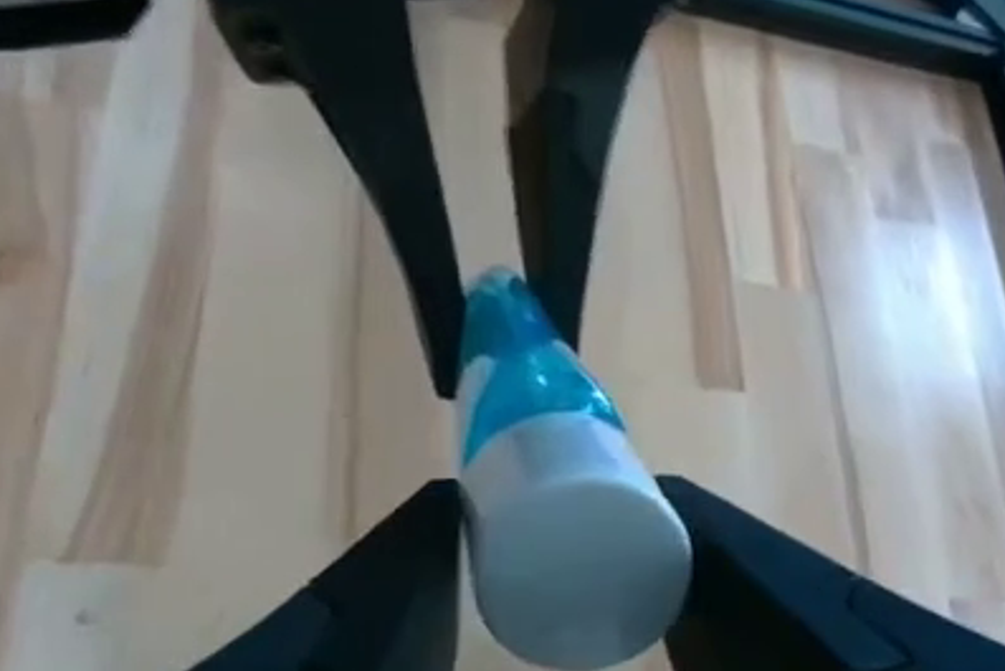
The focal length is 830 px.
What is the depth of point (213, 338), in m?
0.290
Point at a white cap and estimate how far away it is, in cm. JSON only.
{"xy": [578, 535], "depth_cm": 8.5}
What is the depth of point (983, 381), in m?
0.389
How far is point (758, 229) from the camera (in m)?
0.380
